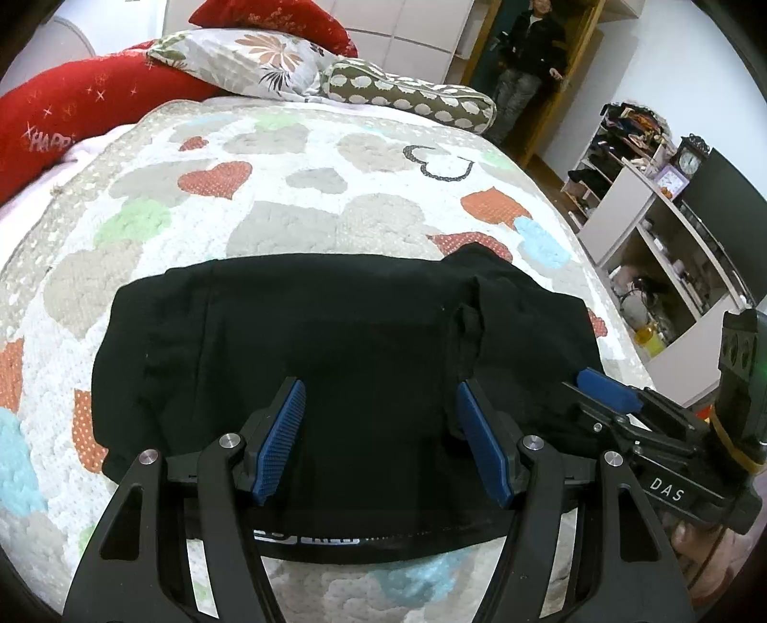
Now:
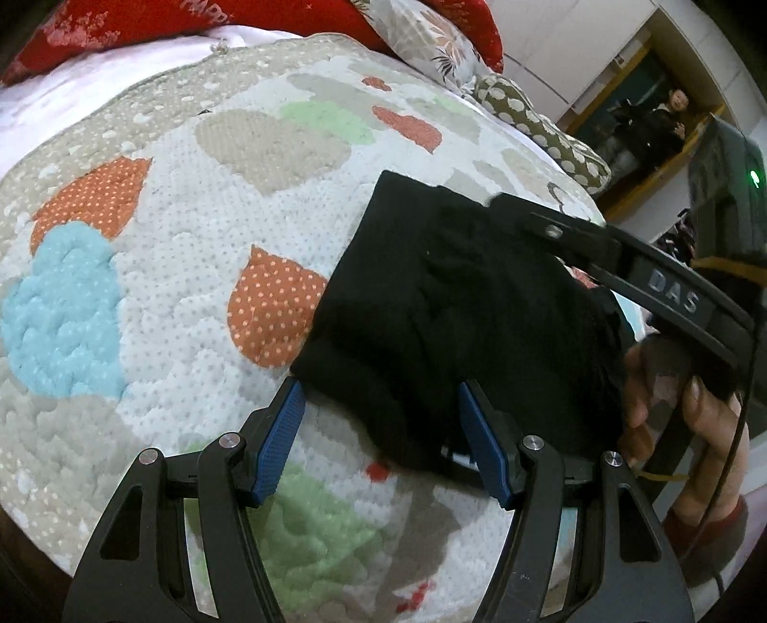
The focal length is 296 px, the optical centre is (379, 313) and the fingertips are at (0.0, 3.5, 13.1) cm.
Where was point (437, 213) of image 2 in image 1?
[153, 310]
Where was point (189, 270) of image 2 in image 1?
[51, 420]
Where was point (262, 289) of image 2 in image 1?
[84, 420]
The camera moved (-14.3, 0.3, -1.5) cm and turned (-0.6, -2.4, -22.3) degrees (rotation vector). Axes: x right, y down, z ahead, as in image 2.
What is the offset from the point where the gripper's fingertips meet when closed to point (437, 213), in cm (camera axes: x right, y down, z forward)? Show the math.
Match in image 1: (153, 310)
Lens distortion: too large to triangulate
Depth ≈ 15.1 cm
Right of the camera ≈ 3.1 cm
Down from the camera ≈ -5.4 cm
Offset = (right, down, depth) - fingertips = (3.1, -5.4, 15.1) - (0.0, 3.5, 13.1) = (3.1, -8.9, 2.0) cm
Between the fingers? no
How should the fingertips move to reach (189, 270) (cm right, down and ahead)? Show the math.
Match in image 1: (51, 420)
Lens distortion: too large to triangulate
Depth ≈ 11.8 cm
Right of the camera ≈ -9.0 cm
Down from the camera ≈ -2.1 cm
Offset = (right, down, depth) - fingertips = (-9.0, -2.1, 11.8) - (0.0, 3.5, 13.1) = (-9.0, -5.6, -1.3) cm
Between the fingers? no
